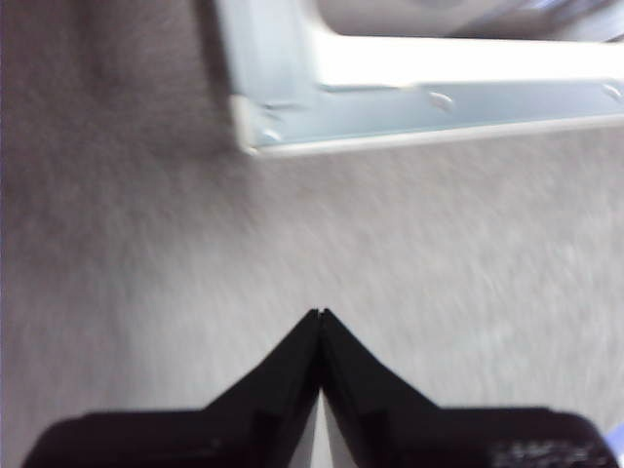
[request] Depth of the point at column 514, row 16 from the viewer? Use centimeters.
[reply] About 26.5 centimeters.
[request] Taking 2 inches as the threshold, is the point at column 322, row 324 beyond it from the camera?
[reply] Yes
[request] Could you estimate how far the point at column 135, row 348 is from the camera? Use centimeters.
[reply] Roughly 17.6 centimeters from the viewpoint.
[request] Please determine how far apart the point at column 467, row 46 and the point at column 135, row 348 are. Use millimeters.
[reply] Roughly 185 millimeters.
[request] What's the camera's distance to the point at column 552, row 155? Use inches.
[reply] Estimated at 11.3 inches.
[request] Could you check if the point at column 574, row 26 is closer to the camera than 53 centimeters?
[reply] Yes
